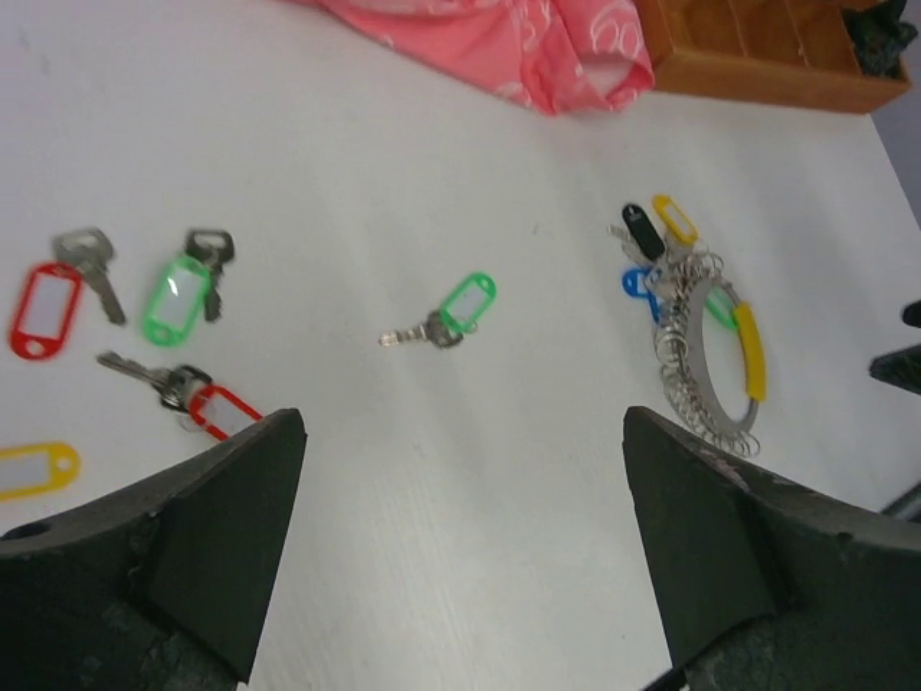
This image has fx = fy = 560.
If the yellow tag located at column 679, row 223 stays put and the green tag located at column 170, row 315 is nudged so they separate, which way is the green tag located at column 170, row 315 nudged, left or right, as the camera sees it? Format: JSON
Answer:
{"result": "left"}
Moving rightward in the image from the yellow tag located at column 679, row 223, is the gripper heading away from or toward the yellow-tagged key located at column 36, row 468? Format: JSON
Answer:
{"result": "away from"}
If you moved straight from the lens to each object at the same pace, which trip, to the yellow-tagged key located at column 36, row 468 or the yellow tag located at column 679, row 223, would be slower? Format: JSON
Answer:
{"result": "the yellow tag"}
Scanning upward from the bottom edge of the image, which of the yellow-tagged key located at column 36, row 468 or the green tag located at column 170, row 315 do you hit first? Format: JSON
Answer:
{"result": "the yellow-tagged key"}
